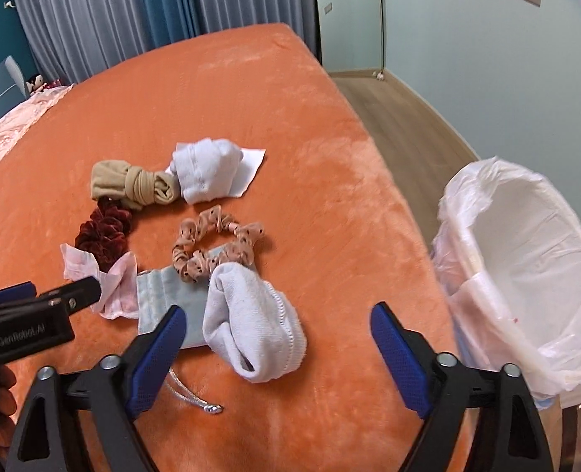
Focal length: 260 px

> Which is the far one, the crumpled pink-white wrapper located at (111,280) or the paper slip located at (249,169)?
paper slip
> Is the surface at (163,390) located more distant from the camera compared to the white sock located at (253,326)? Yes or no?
yes
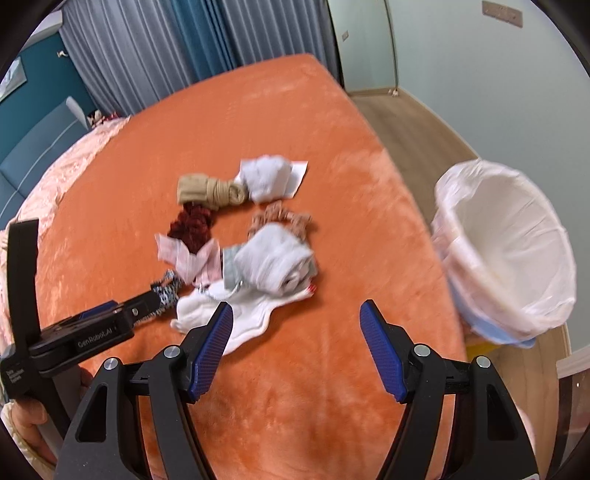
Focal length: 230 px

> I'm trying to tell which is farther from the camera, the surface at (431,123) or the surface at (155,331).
surface at (431,123)
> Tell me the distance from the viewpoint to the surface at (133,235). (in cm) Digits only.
35.1
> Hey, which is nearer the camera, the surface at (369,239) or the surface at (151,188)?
surface at (369,239)
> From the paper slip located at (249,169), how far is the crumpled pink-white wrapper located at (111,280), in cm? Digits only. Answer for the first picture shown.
17.4
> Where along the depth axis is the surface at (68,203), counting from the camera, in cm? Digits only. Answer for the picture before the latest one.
28.2
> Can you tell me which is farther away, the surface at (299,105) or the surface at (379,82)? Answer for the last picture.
surface at (379,82)
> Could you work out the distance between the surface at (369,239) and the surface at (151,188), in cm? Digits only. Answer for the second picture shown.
46.7
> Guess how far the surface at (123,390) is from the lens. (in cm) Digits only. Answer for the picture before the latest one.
5.8
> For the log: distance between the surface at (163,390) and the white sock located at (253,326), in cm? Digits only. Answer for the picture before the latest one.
9.9
